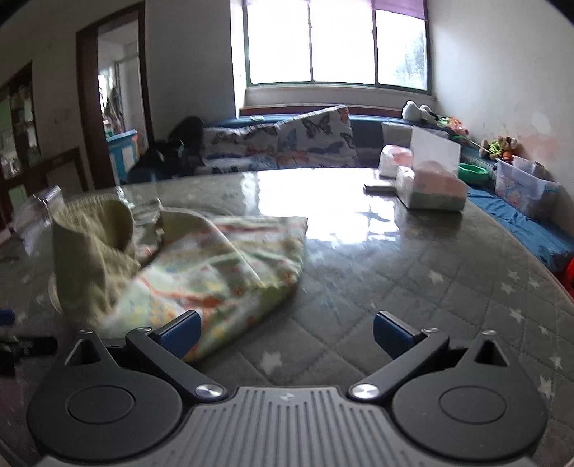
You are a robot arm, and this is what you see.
Q: Are the camera and the surface at (275, 192) separated by more than 1 m? Return a boolean.
A: false
Q: The surface at (338, 97): less than 4 m from camera? Return a boolean.
A: true
Q: Estimate the distance that separates the surface at (101, 173) and the surface at (431, 93). Report lengths in meters. Just the number.
A: 3.73
Q: Estimate the real-world distance between the surface at (338, 97) and the surface at (380, 119). Report lengths in meters. Just the number.
A: 0.72
Q: Quick one: the surface at (431, 93) or the surface at (206, 43), which is farther out from the camera?
A: surface at (431, 93)
Q: Give me the depth of the surface at (380, 119). Report lengths in meters. Just the number.
A: 1.90
Q: Which is at less depth: the surface at (248, 378) or the surface at (101, 173)?
A: surface at (248, 378)
